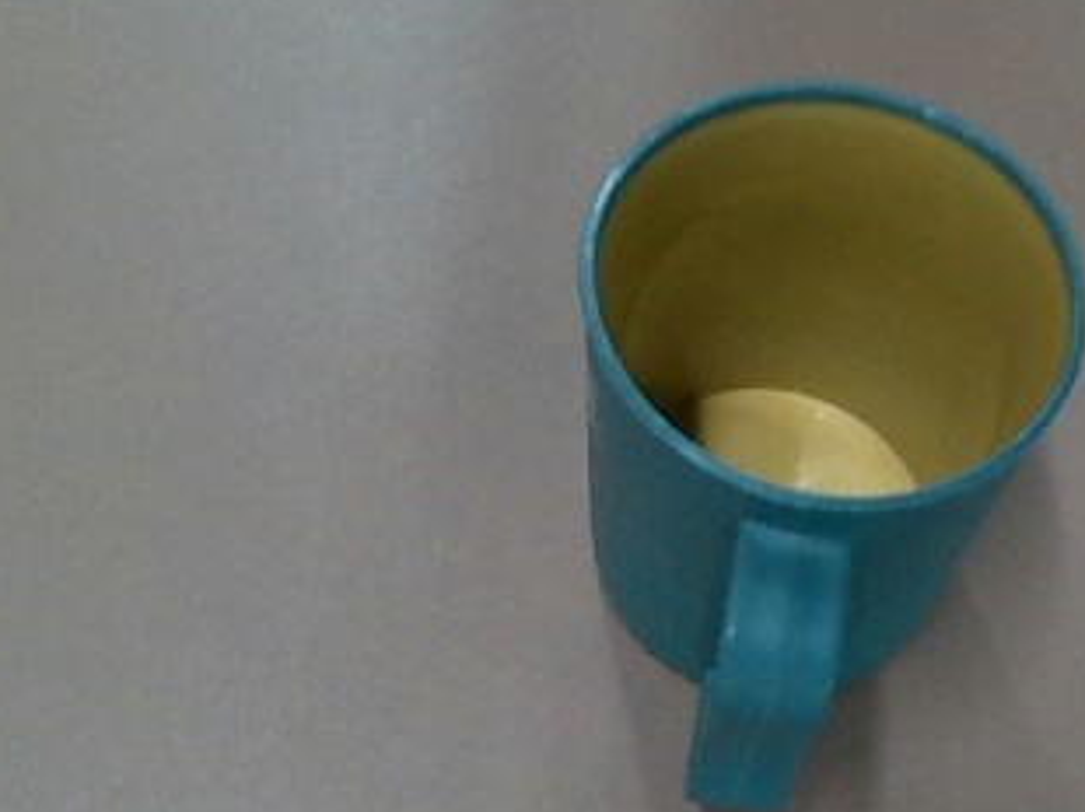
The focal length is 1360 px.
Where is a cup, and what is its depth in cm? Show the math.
Pixel: (834, 295)
Edge pixels: (624, 622), (948, 115)
Size in the image = sqrt((948 - 624)^2 + (622 - 115)^2) = 602 px
Real size: about 11.1 cm
Distance = focal length * real size / size in the image = 1360 * 11.1 / 602 = 25.1 cm
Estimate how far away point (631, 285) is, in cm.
24.1
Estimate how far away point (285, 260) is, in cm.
31.1
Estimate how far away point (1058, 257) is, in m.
0.215
